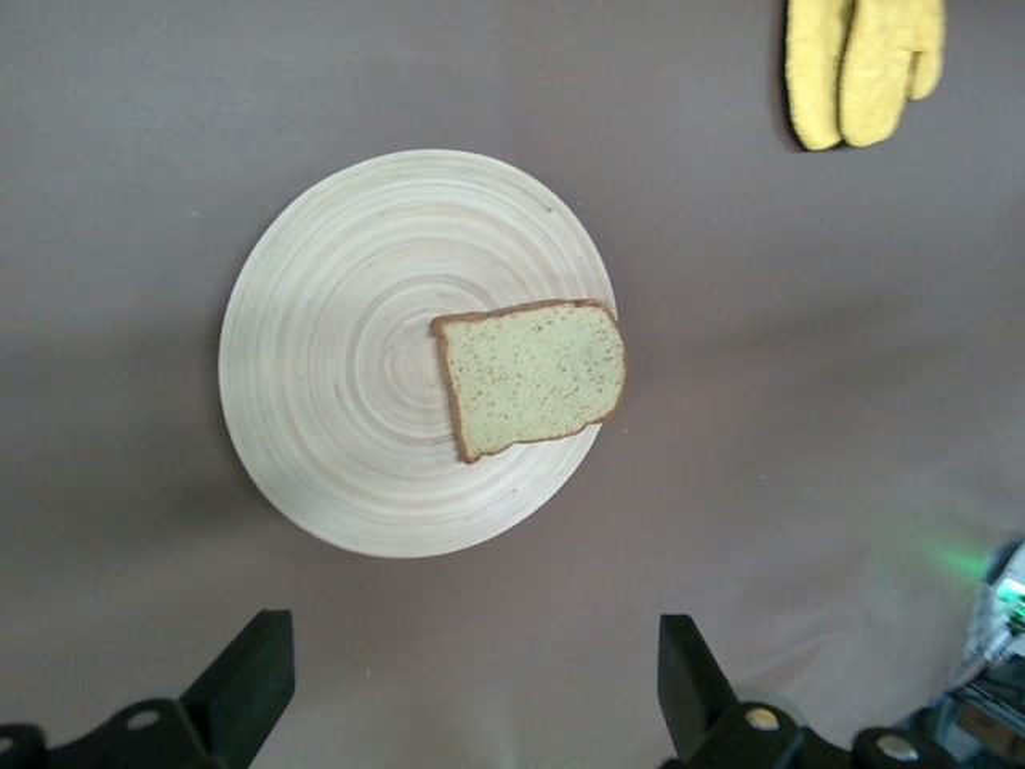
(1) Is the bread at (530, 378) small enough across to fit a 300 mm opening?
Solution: Yes
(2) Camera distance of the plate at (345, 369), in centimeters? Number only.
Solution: 44.2
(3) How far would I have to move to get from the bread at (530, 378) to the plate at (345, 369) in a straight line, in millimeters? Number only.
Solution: 138
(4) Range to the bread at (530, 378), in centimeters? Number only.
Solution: 48.0
